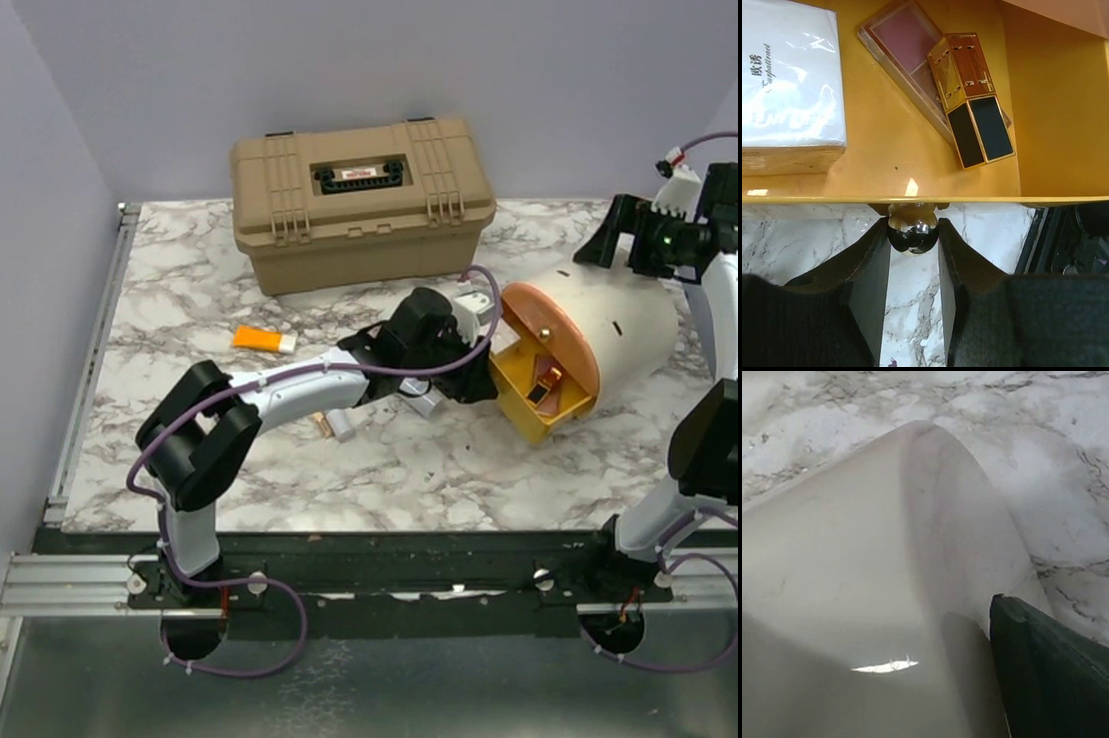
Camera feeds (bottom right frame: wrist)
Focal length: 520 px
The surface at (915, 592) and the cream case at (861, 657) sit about 0.8 inches from each other.
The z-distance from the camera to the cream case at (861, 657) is 5.2 inches.
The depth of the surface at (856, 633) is 5.2 inches.
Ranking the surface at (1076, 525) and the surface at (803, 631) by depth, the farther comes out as the surface at (1076, 525).
